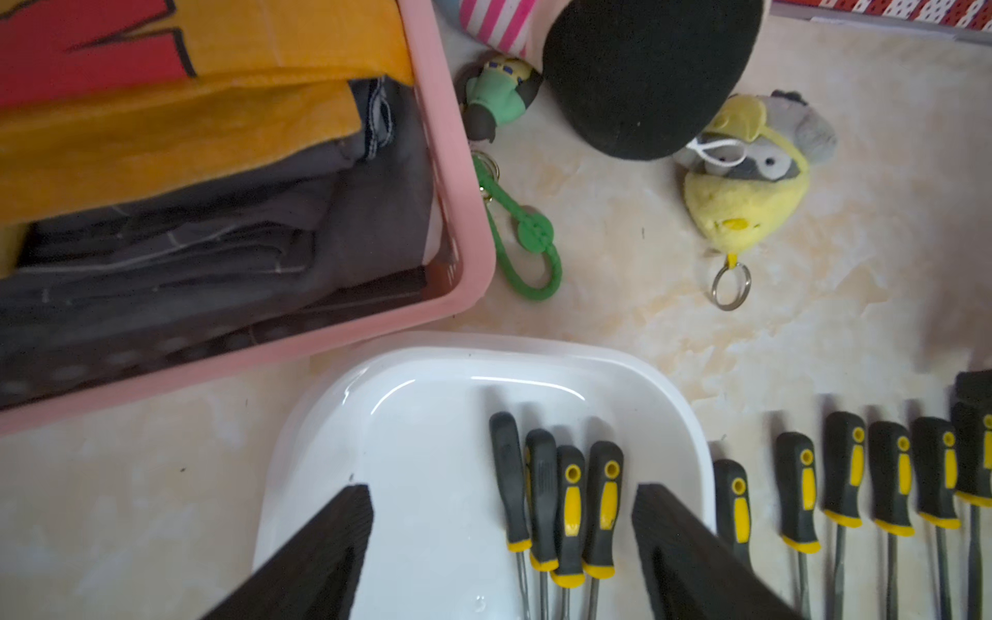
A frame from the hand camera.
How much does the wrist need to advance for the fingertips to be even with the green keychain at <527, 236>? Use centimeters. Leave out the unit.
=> 13.6
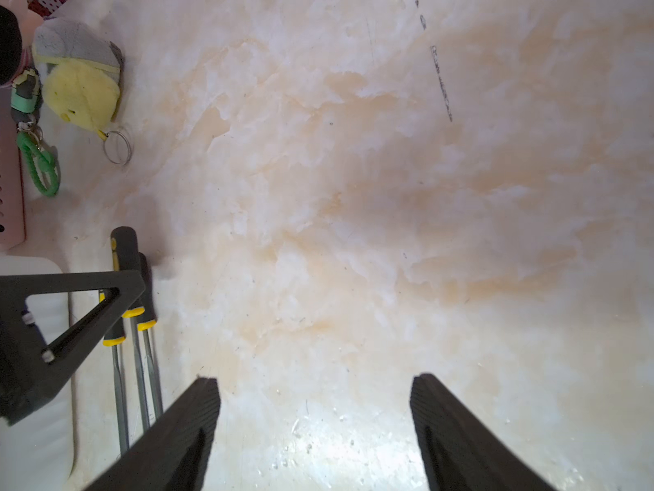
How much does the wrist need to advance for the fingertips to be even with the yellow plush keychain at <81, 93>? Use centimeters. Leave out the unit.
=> 19.7
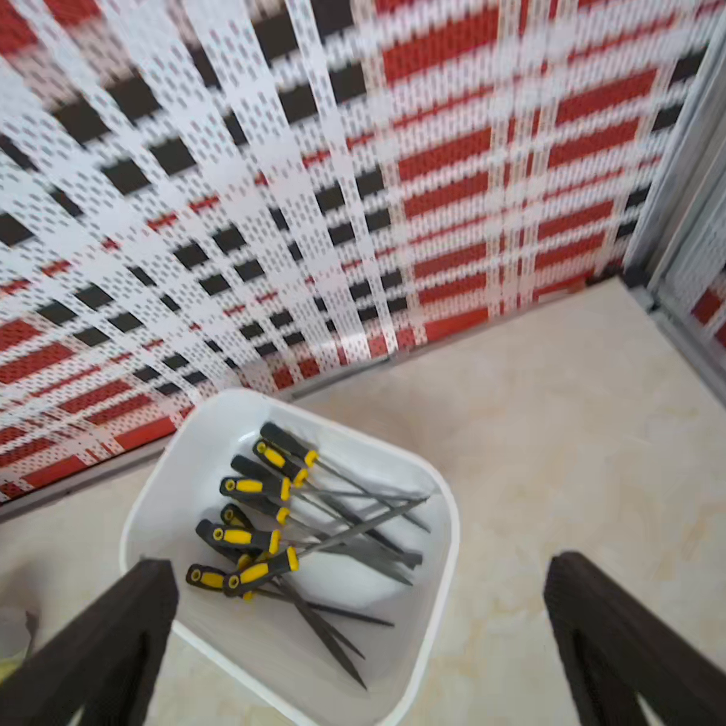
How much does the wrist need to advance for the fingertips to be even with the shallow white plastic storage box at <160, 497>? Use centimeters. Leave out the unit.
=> 19.7
